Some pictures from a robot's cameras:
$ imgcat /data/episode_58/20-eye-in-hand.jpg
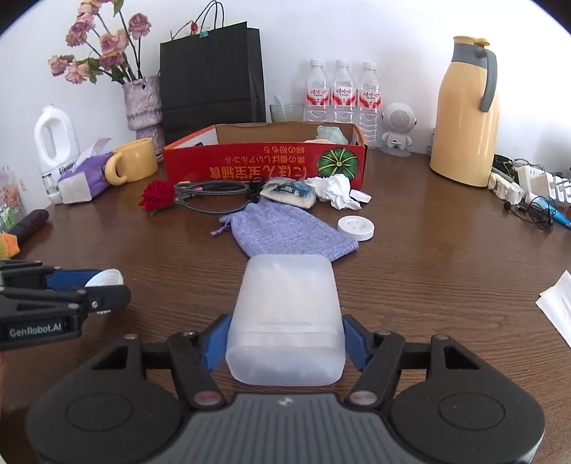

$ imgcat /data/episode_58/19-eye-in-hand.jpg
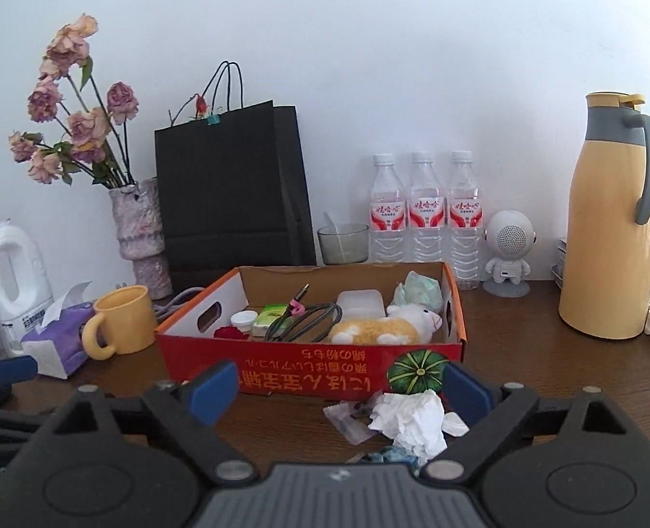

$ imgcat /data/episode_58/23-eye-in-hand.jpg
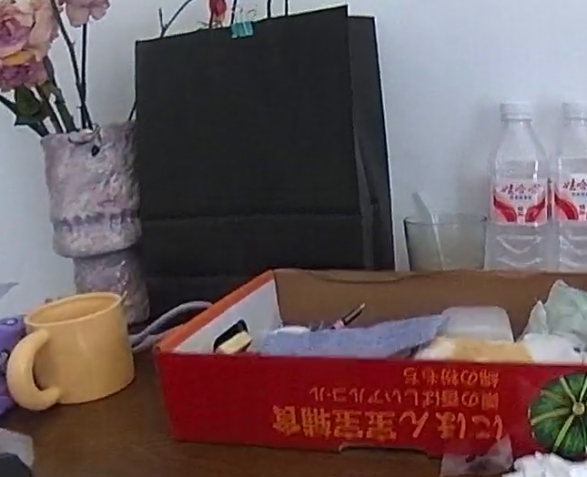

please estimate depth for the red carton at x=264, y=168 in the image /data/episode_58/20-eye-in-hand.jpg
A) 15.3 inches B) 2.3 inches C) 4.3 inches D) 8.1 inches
A
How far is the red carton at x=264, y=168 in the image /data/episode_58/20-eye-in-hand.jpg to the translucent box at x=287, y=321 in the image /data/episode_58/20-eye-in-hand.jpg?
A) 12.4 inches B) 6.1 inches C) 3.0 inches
A
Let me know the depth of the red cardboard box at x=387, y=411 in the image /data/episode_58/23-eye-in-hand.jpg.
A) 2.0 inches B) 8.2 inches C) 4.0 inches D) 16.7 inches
D
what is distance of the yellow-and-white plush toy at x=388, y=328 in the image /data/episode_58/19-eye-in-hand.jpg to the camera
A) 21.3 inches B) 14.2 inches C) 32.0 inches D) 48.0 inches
B
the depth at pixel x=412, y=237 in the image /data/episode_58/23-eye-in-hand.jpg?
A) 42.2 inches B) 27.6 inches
B
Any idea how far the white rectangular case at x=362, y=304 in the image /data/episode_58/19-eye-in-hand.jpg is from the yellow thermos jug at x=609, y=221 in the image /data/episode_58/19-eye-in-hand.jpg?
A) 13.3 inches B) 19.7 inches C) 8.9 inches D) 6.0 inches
A
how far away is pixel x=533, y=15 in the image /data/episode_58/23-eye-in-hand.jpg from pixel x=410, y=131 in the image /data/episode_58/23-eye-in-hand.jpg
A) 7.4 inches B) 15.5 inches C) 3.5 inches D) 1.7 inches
A
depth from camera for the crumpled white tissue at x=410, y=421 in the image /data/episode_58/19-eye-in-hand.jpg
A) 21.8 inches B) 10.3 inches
B
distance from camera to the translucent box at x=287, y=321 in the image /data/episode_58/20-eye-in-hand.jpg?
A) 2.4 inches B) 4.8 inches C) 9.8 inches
B
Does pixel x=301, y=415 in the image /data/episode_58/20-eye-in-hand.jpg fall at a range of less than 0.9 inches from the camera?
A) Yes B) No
B
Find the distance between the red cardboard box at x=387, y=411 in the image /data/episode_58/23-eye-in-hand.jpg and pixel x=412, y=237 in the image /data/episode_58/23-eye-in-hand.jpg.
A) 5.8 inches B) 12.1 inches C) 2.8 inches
B
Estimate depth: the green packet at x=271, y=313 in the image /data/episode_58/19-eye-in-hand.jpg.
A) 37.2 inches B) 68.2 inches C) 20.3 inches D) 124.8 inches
C
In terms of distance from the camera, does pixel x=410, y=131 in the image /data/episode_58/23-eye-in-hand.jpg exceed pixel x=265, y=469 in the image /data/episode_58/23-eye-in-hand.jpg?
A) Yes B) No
A
